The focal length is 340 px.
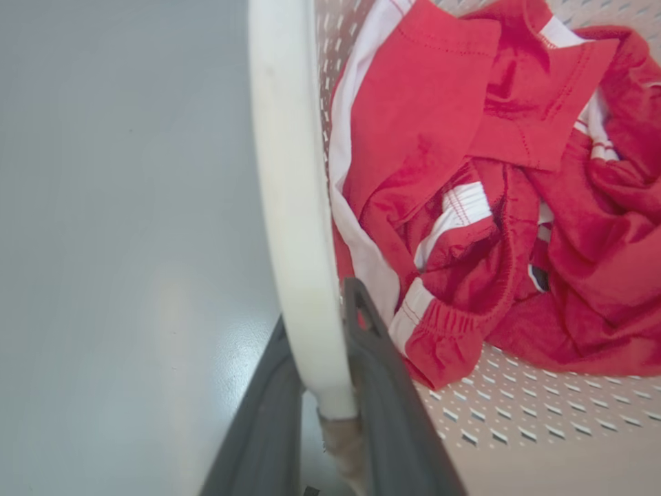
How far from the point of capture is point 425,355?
0.503 ft

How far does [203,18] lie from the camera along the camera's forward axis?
0.331 m

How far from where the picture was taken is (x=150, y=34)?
12.46 inches

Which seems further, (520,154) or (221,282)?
(221,282)

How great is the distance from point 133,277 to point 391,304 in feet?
0.861

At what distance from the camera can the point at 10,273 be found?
293 mm

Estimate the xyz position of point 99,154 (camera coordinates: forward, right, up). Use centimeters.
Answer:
(30.5, -20.6, 8.3)

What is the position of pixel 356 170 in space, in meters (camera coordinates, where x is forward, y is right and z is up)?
(0.152, 0.012, 0.034)

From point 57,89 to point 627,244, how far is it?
42.5 centimetres

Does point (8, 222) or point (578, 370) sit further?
point (8, 222)

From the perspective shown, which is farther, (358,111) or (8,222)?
(8,222)

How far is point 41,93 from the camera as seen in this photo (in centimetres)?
29.1

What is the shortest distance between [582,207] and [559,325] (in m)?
0.062

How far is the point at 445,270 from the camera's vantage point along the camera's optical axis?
17.1cm

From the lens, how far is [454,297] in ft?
0.543

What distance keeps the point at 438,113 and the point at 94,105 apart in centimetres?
30.4

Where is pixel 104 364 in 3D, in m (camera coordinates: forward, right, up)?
(0.305, -0.207, -0.107)

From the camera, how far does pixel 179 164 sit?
1.051 ft

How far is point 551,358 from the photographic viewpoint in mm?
164

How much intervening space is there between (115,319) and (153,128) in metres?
0.179

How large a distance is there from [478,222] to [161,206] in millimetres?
279
